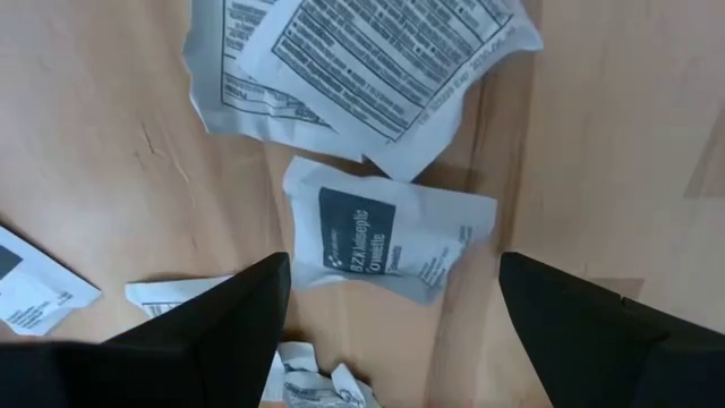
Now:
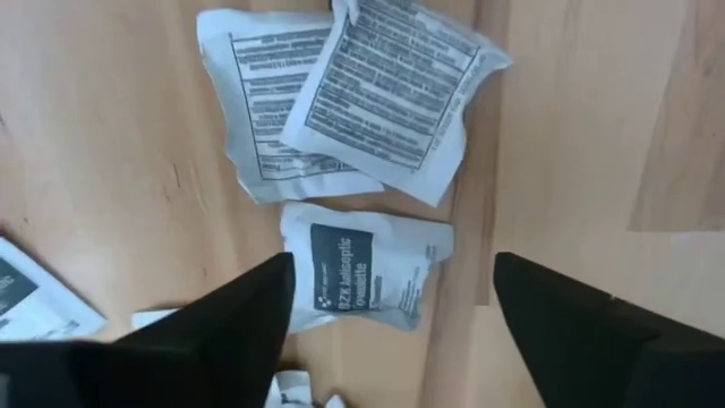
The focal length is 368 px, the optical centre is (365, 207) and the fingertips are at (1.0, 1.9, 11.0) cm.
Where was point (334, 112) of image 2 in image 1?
[312, 46]
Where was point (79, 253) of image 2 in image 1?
[57, 222]
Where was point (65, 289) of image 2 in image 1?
[50, 260]
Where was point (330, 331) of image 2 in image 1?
[337, 298]
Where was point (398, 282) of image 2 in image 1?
[421, 256]
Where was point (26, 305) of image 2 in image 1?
[14, 277]
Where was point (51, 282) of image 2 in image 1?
[35, 254]
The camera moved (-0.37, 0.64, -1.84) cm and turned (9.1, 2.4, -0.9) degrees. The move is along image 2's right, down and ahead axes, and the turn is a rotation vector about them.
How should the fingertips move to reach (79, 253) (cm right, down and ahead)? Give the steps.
In image 1: (57, 222)
Lens distortion: small
Without the rotation = (57, 222) rotated by (-9.1, -2.4, 0.9) degrees = (23, 278)
Parallax in x = 23 − 79 = -56 px
Pixels from centre = 23 − 365 = -342 px
Depth = (focal length × move right − pixels from centre × move ahead) / parallax = (368 × (-0.37) − (-342) × (-1.84)) / (-56) = (-136.16 − 629.28) / (-56) = -765.44 / (-56) = 13.7 cm
Right of the camera ≈ -10.8 cm
Down from the camera ≈ 1.7 cm
From the fingertips = (right, down, depth) − fingertips = (-10.8, 1.7, 13.7) − (1.0, 1.9, 11.0) = (-11.8, -0.2, 2.7) cm
Is that point where the fingertips would close? no
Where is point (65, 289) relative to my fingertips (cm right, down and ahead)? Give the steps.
In image 1: (50, 260)
Lens distortion: small
Without the rotation = (50, 260) rotated by (-9.1, -2.4, 0.9) degrees = (9, 319)
Parallax in x = 9 − 65 = -56 px
Pixels from centre = 9 − 365 = -356 px
Depth = (focal length × move right − pixels from centre × move ahead) / parallax = (368 × (-0.37) − (-356) × (-1.84)) / (-56) = (-136.16 − 655.04) / (-56) = -791.2 / (-56) = 14.1 cm
Right of the camera ≈ -11.7 cm
Down from the camera ≈ 3.2 cm
From the fingertips = (right, down, depth) − fingertips = (-11.7, 3.2, 14.1) − (1.0, 1.9, 11.0) = (-12.7, 1.3, 3.1) cm
Is that point where the fingertips would close? no
